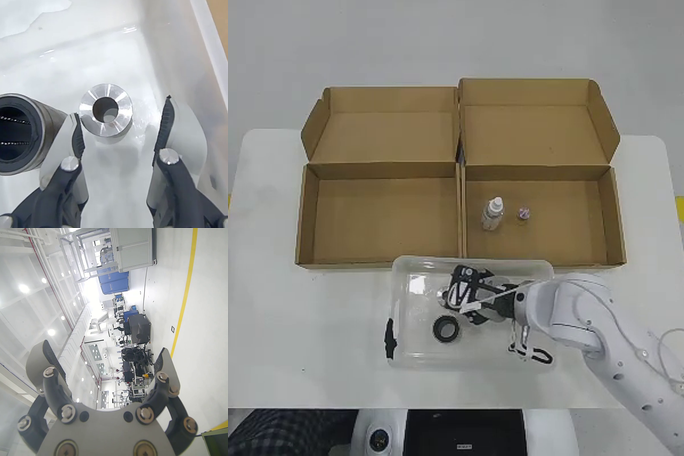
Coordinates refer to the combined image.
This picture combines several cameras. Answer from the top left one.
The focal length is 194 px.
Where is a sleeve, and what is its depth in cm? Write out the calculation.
Location: (105, 125)
Edges: (104, 137), (107, 83)
Size in pixels = sqrt((107 - 104)^2 + (137 - 83)^2) = 54 px
Physical size: about 3.8 cm
Depth = focal length * physical size / size in pixels = 194 * 3.8 / 54 = 13.7 cm
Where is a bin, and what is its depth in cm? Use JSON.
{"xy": [216, 69], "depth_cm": 8.7}
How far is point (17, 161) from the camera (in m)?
0.118
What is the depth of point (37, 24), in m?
0.163
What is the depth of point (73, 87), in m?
0.194
